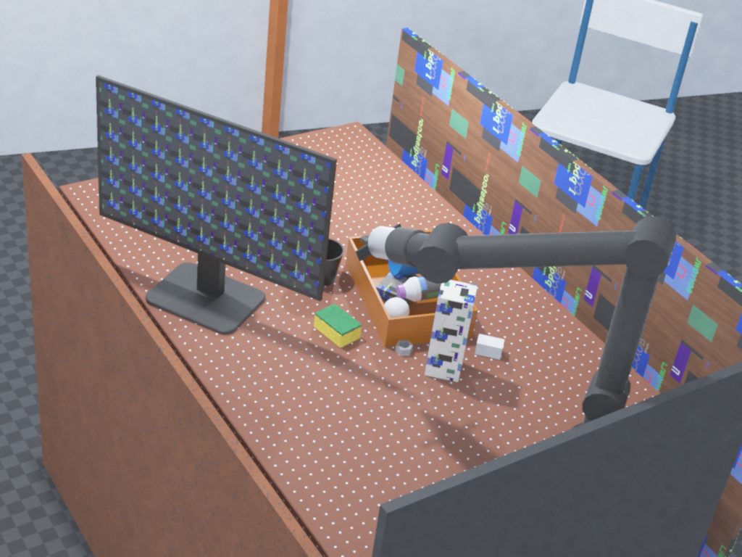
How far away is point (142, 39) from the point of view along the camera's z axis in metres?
4.639

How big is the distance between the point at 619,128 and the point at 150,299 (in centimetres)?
232.2

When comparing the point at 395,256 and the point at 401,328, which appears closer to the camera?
the point at 395,256

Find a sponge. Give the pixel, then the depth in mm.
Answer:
(338,325), 2613 mm

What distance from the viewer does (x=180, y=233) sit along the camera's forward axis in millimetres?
2627

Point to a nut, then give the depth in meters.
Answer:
[403,347], 2.638 meters

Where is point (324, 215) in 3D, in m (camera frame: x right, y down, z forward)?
(-0.091, -0.122, 2.427)

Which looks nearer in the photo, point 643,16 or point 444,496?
point 444,496

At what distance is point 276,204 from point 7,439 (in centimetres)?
149.8

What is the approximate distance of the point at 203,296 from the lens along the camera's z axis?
2.688 m

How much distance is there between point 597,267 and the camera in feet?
9.385

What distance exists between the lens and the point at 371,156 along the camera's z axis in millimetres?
3252

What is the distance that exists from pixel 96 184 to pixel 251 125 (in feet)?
6.769

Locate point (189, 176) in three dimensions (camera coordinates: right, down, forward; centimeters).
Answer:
(-36.9, -20.7, 253.3)

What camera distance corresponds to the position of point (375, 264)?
112.76 inches

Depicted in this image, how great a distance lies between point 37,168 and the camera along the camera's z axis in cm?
285.3

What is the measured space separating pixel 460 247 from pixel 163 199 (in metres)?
0.750

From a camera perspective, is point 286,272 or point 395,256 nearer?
point 395,256

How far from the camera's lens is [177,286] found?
8.879ft
